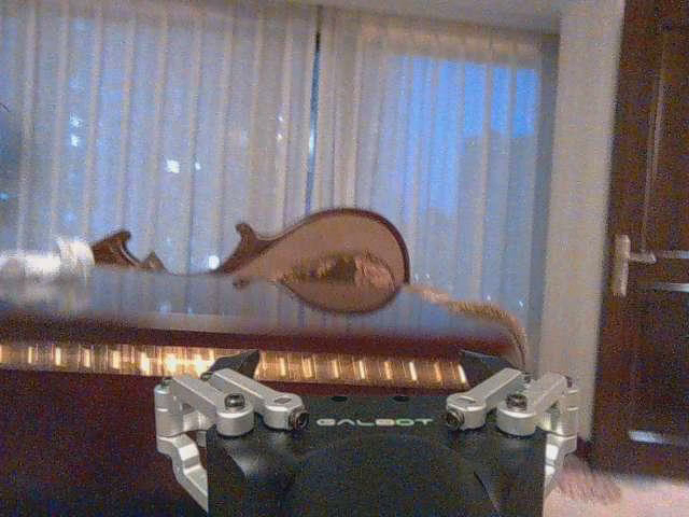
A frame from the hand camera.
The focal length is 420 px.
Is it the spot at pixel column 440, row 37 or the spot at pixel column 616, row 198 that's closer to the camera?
the spot at pixel column 616, row 198
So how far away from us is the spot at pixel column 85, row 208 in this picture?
about 8.5 ft
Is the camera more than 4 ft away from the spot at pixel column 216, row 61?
yes
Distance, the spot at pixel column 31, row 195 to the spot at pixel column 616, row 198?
about 10.4 ft
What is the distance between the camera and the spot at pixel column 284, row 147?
about 8.7 ft
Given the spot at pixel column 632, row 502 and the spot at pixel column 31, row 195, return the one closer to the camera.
the spot at pixel column 632, row 502
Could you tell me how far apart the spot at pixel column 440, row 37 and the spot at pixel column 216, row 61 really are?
about 4.8 ft
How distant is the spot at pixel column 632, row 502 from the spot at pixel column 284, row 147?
about 8.0 ft
